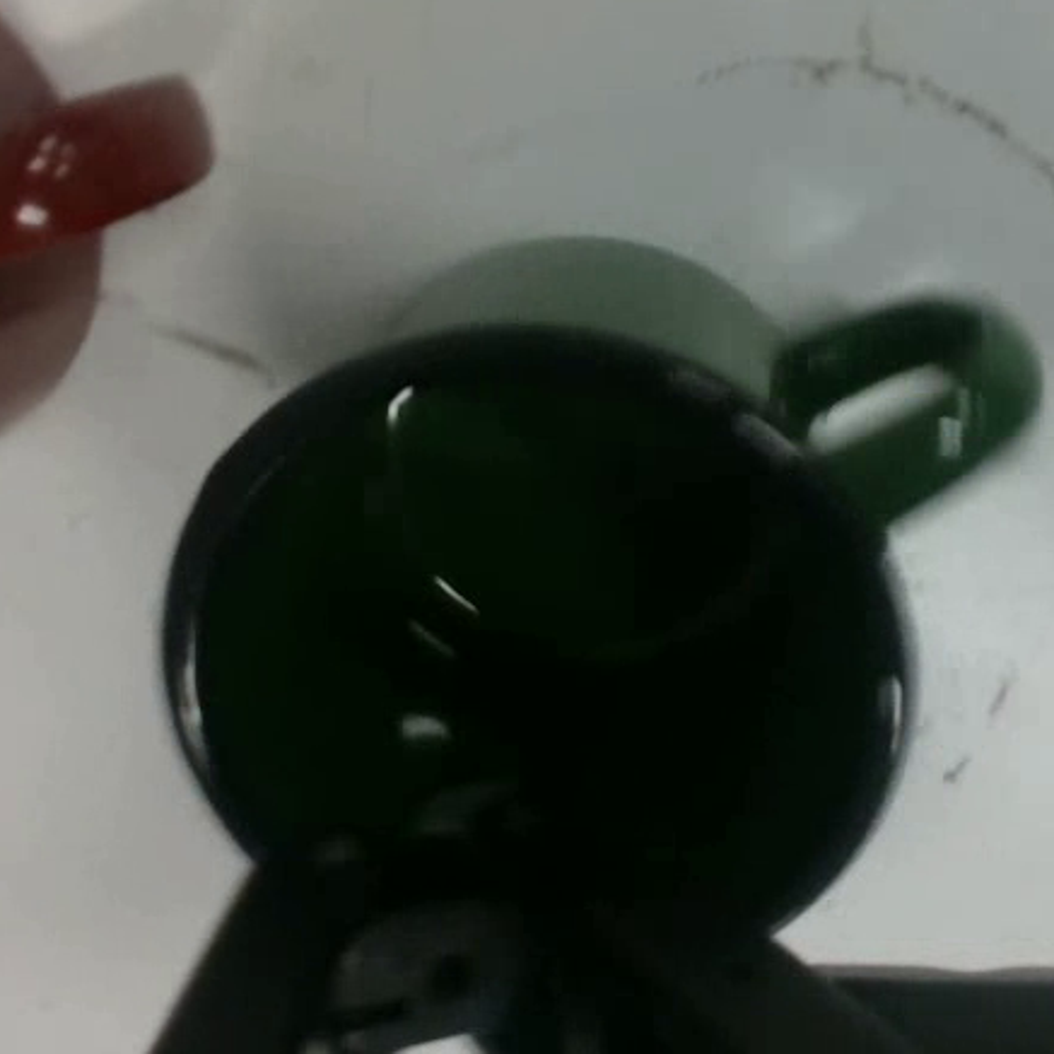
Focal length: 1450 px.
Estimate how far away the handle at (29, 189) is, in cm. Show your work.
Physical size ~ 1.4 cm
Edge pixels: (10, 132), (47, 244)
Size in pixels = sqrt((47 - 10)**2 + (244 - 132)**2) = 118 px
Depth = focal length * physical size / size in pixels = 1450 * 1.4 / 118 = 17.2 cm
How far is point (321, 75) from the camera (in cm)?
22.9
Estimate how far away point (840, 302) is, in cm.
23.5
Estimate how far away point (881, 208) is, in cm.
22.8
